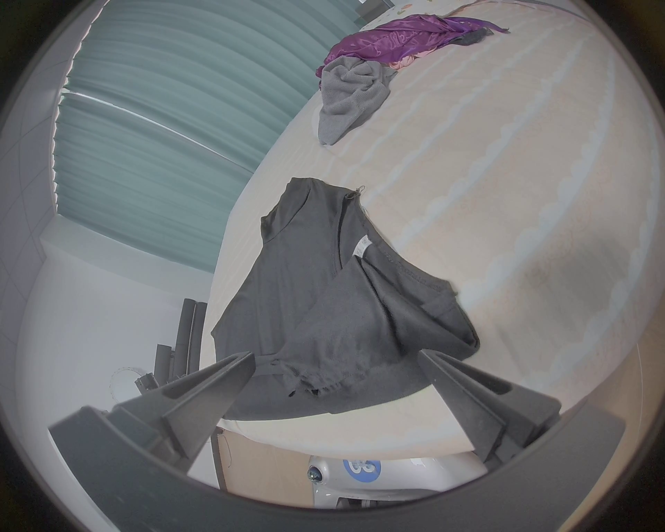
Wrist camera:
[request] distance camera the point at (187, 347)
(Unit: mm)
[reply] 1585 millimetres
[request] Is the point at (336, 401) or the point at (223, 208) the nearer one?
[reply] the point at (336, 401)
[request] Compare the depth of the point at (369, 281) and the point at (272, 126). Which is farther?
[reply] the point at (272, 126)
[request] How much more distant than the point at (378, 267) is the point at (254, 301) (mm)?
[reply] 195 millimetres
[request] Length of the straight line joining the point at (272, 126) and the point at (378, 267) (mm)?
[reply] 1650 millimetres
